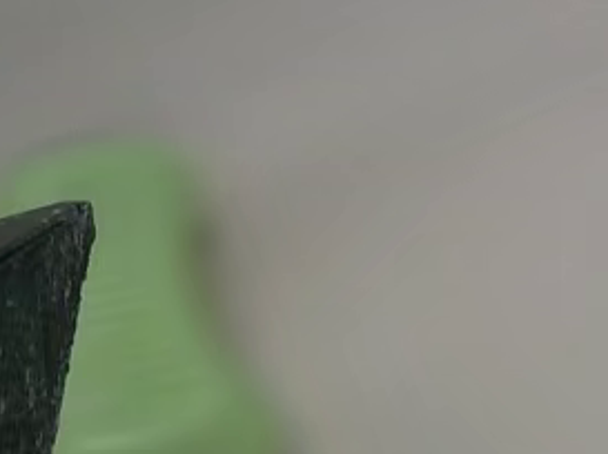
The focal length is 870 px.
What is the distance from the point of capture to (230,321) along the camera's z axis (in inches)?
7.16

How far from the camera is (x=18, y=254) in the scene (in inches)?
3.12

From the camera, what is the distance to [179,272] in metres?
0.167

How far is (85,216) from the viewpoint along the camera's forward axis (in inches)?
4.05

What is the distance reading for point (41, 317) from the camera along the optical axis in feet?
0.283

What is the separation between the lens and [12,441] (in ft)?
0.256

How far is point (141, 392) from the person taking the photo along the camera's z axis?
0.148 meters

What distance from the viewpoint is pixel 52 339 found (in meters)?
0.091

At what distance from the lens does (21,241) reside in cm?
8.2
